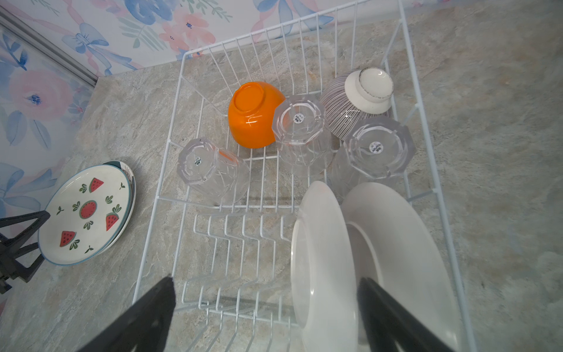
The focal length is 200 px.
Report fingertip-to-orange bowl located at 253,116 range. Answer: 26.3 centimetres
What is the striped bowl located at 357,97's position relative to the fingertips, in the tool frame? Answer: Right 12.4 centimetres, up 5.7 centimetres, forward 21.6 centimetres
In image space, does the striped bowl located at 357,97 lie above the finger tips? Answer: Yes
